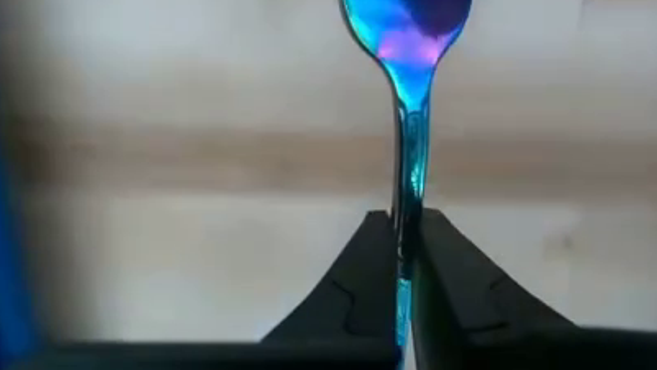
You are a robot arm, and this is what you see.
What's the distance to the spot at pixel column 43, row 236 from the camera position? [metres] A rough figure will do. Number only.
0.17
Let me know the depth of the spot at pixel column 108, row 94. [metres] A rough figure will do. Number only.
0.15
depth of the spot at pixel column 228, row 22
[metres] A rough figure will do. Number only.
0.14
